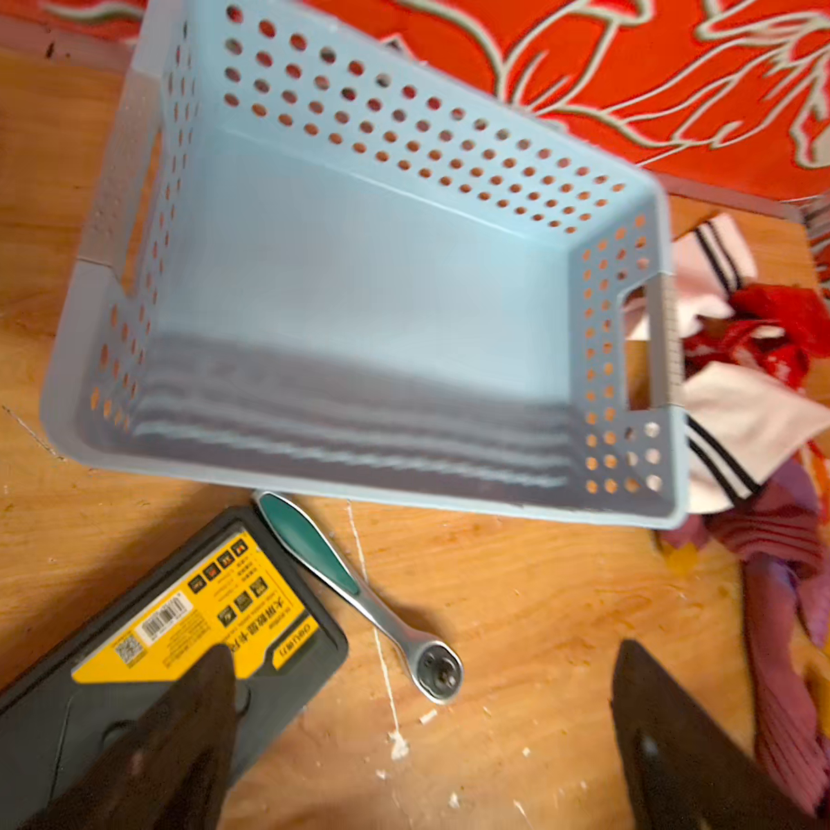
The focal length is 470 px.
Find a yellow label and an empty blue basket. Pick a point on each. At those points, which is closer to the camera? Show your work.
Yellow label: pixel (182, 646), depth ≈ 19.7 cm
Empty blue basket: pixel (367, 289), depth ≈ 29.1 cm
Depths: 19.7 < 29.1
Answer: yellow label
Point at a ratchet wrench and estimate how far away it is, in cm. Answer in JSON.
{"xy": [367, 596], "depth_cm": 24.8}
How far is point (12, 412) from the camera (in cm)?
21.1
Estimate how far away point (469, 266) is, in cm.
32.7
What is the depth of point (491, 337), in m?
0.323
